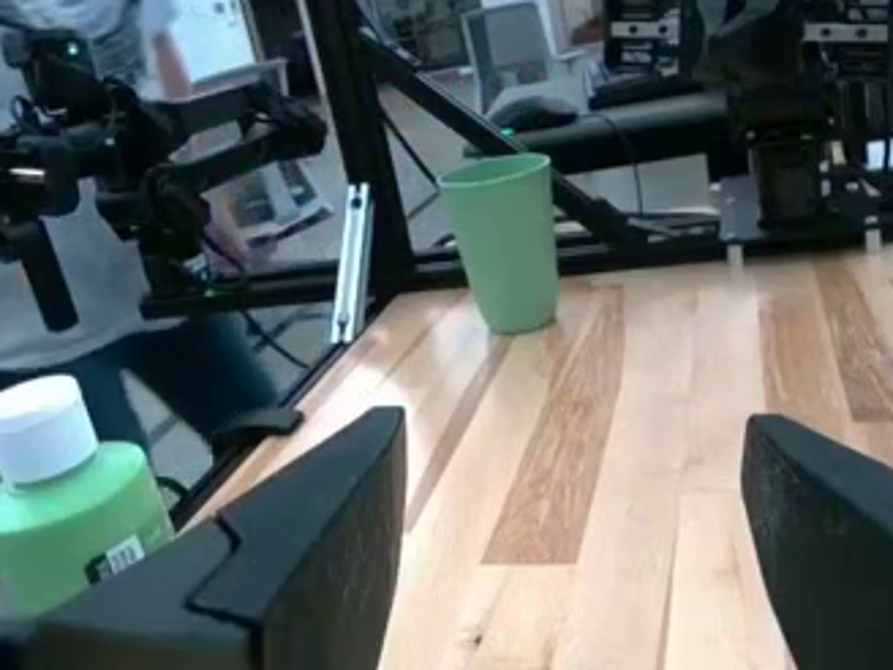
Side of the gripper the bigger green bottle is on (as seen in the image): left
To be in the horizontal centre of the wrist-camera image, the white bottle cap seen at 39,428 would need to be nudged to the right.
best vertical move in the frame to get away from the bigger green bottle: up
